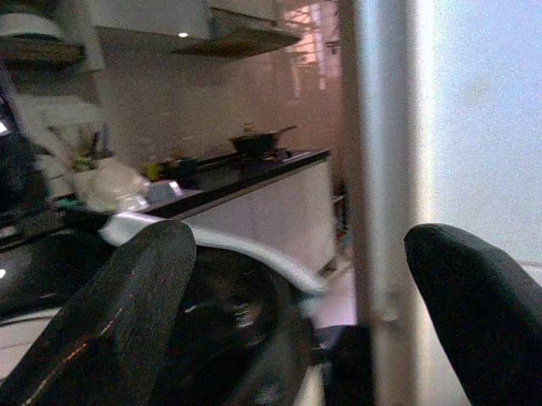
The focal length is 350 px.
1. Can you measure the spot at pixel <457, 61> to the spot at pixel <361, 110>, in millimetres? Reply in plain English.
The distance separating the spot at pixel <457, 61> and the spot at pixel <361, 110> is roughly 84 mm.
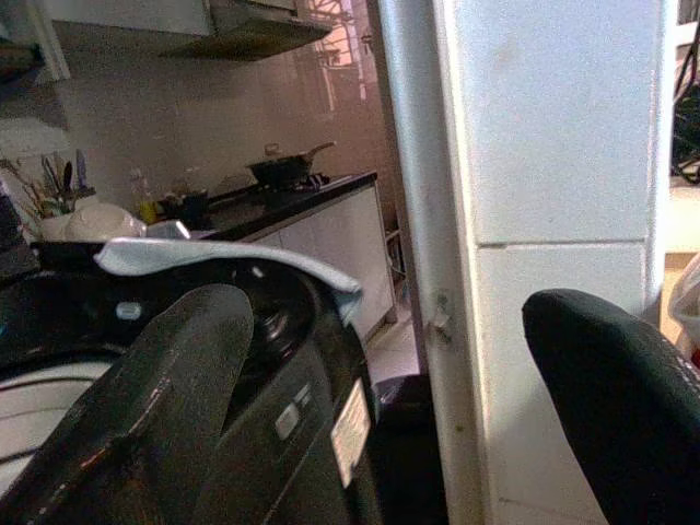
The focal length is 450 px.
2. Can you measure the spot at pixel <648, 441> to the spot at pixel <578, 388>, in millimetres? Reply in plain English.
The distance separating the spot at pixel <648, 441> and the spot at pixel <578, 388> is roughly 18 mm.
